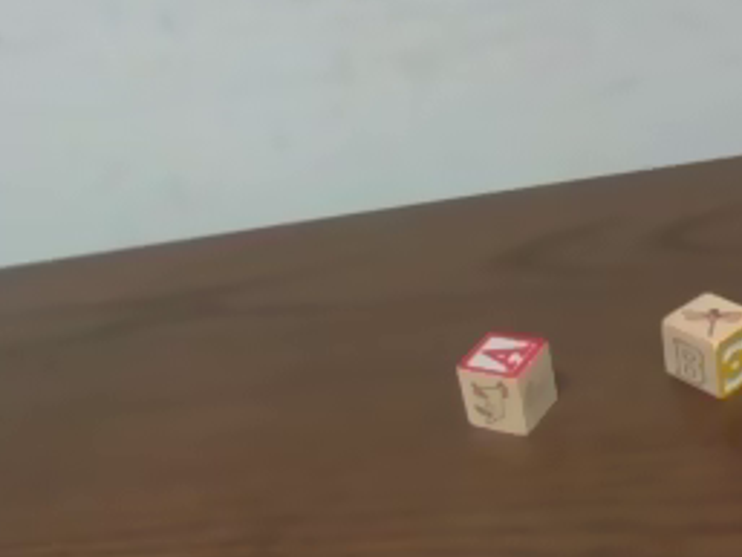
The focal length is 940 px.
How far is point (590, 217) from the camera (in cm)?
55.8
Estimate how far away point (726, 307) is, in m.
0.393
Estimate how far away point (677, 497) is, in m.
0.347
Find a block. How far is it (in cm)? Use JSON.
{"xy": [714, 336], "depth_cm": 37.9}
